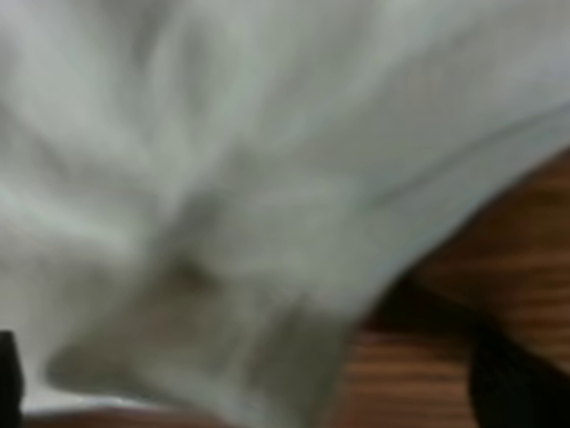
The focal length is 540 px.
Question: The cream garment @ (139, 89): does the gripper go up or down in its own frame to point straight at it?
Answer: Up

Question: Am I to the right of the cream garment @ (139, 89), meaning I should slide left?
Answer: Yes

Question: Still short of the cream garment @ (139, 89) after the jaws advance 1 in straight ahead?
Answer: No

